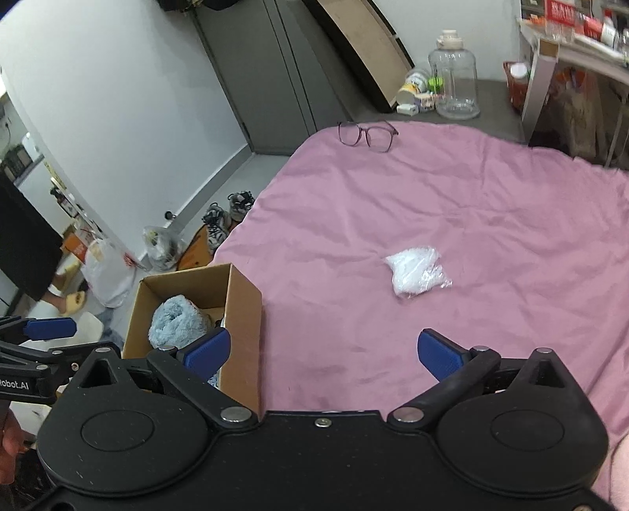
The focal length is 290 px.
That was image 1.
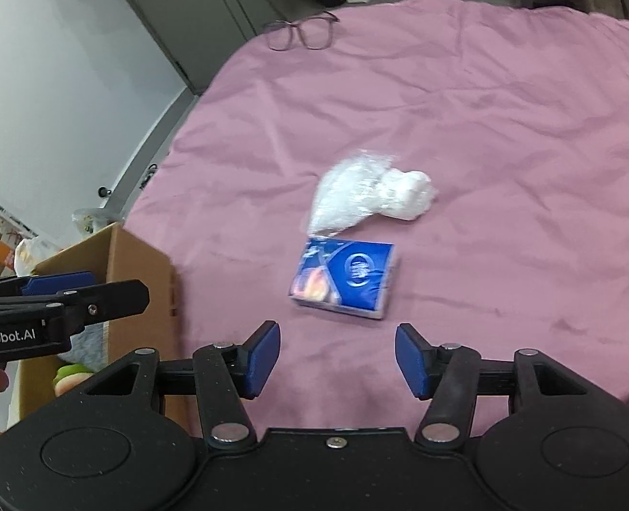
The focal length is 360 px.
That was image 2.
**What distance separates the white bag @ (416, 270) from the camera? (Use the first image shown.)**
13.2 inches from the camera.

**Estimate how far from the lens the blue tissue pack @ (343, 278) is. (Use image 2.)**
10.0 inches from the camera.

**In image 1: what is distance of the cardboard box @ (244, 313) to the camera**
Around 12.9 inches.

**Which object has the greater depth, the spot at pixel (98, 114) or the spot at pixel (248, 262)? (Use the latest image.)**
The spot at pixel (98, 114) sits farther back.

